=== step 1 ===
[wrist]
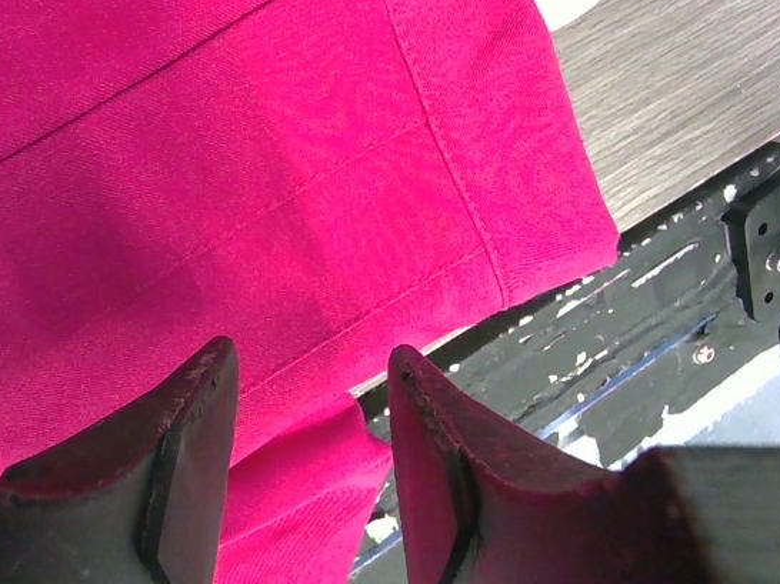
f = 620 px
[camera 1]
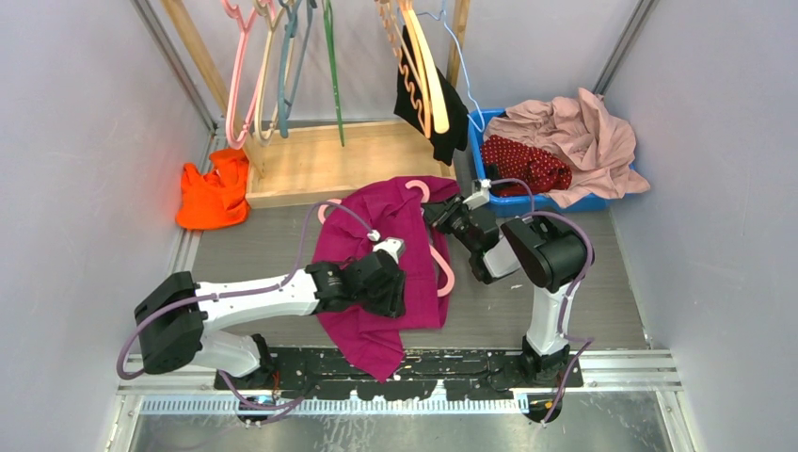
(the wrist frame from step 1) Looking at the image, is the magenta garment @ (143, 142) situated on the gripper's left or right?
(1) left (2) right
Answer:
(1) left
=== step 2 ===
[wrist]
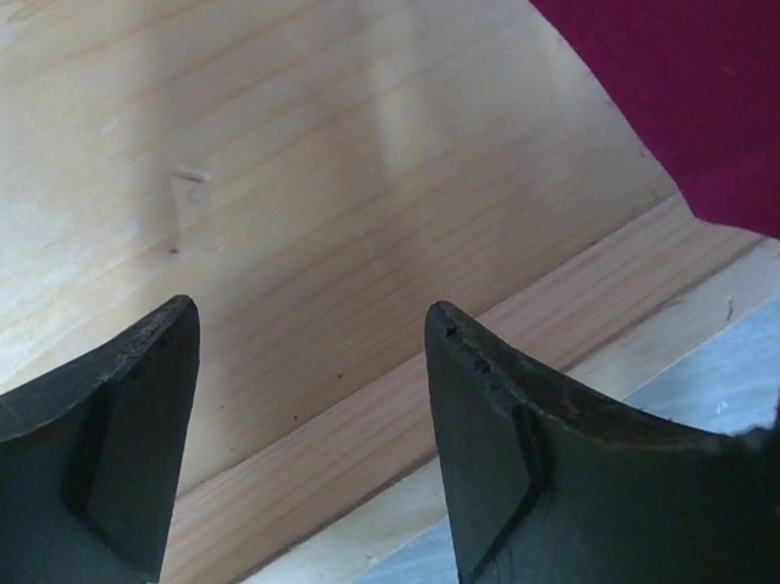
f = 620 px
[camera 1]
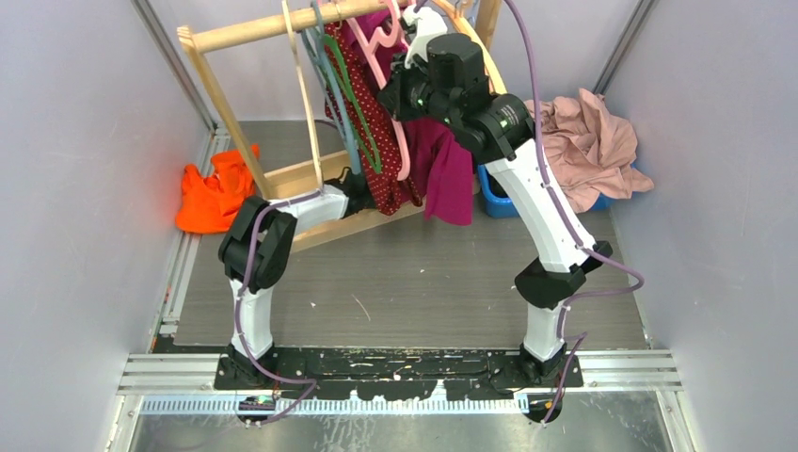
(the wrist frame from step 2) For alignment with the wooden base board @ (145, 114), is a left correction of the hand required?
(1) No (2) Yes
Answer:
(2) Yes
